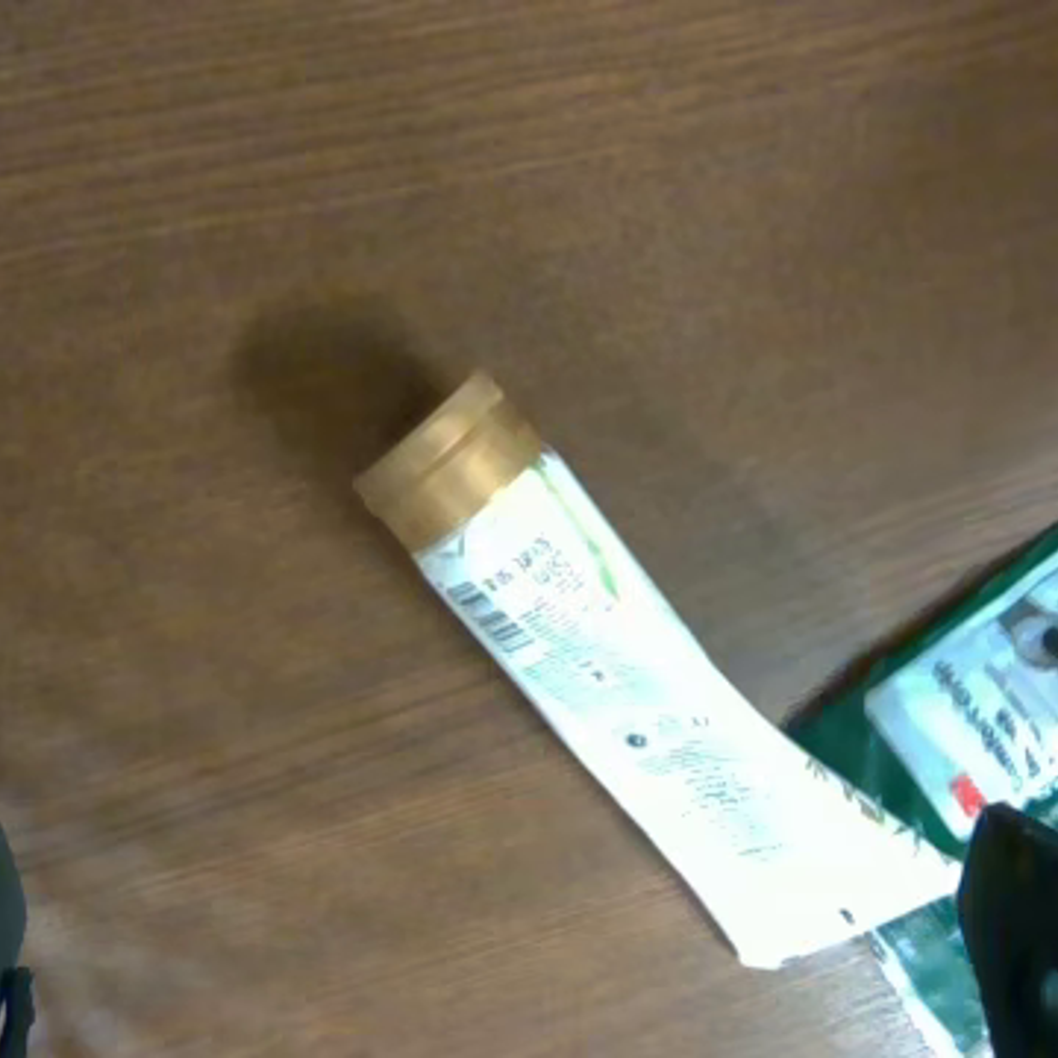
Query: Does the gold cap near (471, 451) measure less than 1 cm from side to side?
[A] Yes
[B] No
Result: [B]
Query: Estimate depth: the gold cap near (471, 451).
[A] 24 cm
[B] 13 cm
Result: [A]
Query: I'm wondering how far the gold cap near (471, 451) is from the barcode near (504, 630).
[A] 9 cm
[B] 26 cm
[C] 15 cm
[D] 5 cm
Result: [D]
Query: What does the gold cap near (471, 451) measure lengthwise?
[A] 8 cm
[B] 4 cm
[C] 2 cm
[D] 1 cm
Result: [B]
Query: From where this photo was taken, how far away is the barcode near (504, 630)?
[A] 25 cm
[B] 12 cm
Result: [A]
